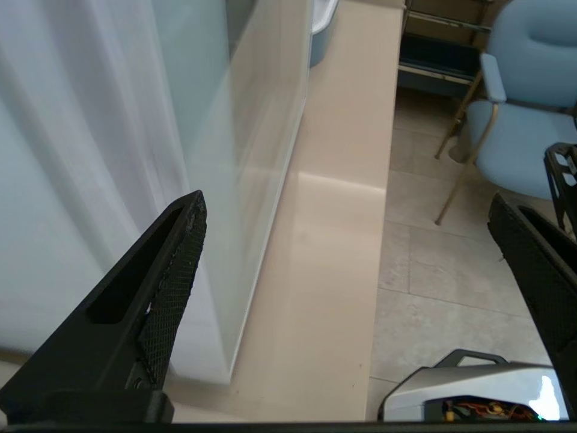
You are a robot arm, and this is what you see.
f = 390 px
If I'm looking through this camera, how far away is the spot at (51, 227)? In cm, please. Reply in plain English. The camera is separated from the spot at (51, 227) by 15.7cm.
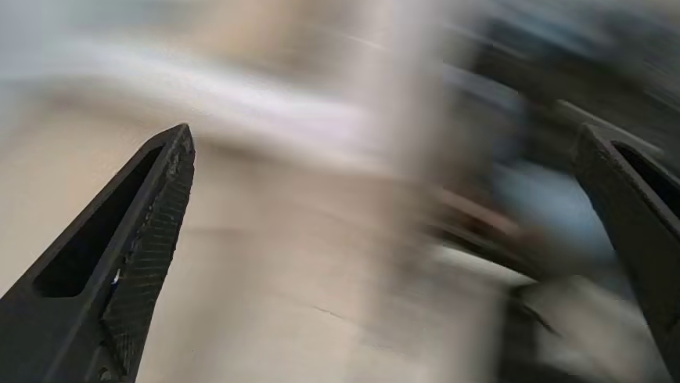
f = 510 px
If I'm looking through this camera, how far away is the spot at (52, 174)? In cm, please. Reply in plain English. The camera is separated from the spot at (52, 174) by 50.8cm.
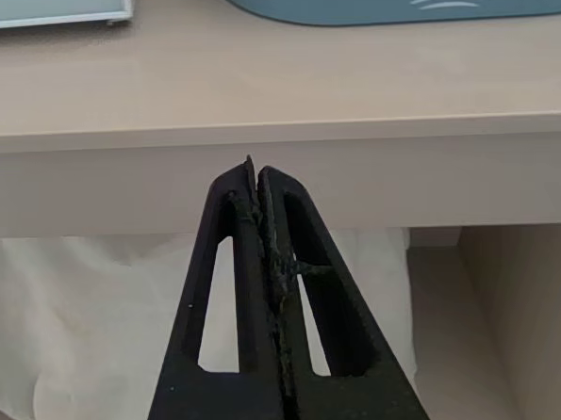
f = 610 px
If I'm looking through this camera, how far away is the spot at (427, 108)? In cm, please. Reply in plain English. The camera is separated from the spot at (427, 108) by 39.5cm.
